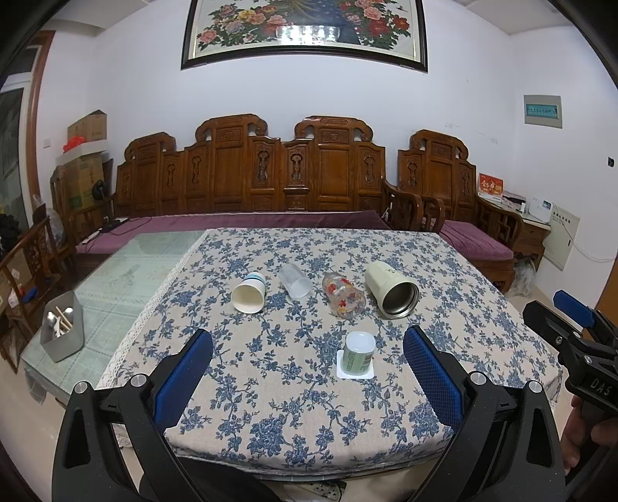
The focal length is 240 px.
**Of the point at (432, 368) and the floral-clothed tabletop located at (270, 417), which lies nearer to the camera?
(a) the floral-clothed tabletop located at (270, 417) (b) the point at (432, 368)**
(b)

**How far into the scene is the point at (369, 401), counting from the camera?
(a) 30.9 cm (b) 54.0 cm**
(a)

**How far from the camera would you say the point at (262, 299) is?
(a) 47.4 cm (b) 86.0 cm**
(a)

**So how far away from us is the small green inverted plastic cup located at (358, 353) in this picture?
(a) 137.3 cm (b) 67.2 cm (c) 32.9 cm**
(c)

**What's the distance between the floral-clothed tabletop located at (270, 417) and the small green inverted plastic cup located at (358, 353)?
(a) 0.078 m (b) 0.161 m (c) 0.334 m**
(b)

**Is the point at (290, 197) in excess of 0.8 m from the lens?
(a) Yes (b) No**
(a)

